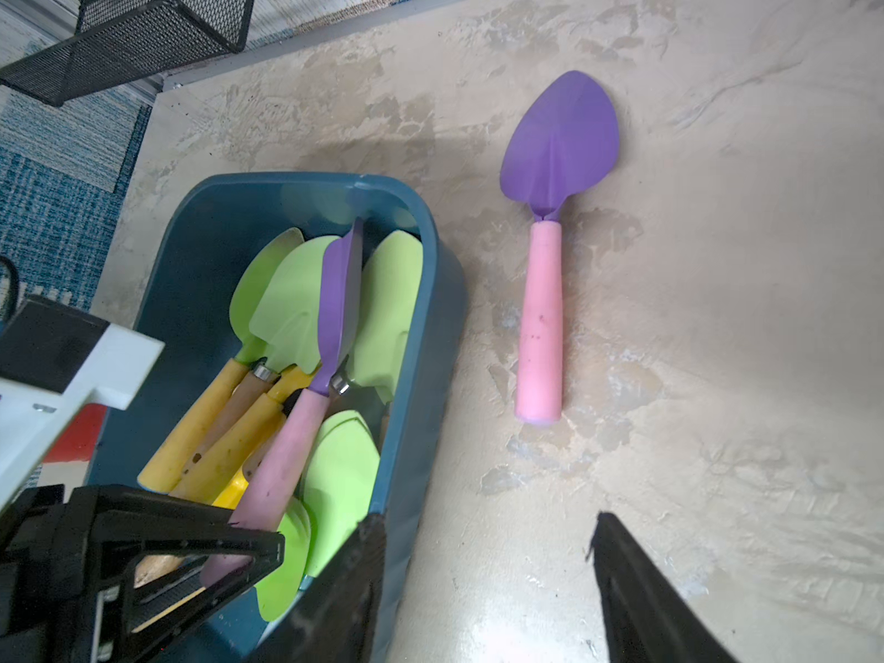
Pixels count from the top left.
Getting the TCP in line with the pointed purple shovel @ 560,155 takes 3.8 cm right and 7.6 cm up.
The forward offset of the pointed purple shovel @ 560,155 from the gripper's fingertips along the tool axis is 16.8 cm.
